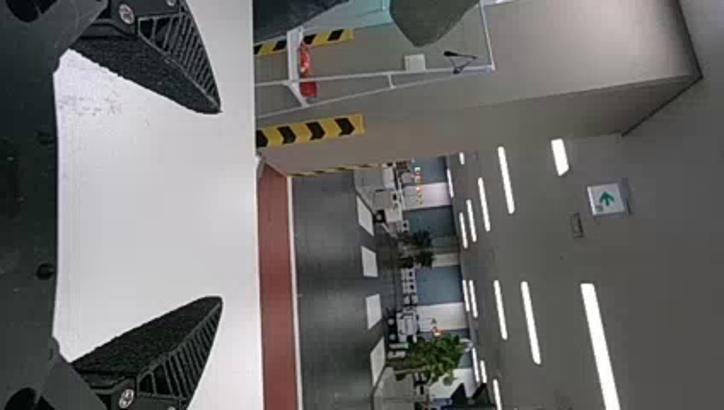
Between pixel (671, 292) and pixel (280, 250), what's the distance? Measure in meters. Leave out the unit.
2.78
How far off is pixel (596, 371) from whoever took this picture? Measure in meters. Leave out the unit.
3.77
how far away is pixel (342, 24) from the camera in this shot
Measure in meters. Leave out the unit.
2.46
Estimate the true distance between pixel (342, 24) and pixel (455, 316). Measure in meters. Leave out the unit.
9.99
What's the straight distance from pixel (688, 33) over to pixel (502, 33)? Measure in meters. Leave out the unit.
1.00
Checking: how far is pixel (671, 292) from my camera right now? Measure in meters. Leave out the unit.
2.47
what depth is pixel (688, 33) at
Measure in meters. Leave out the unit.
2.07
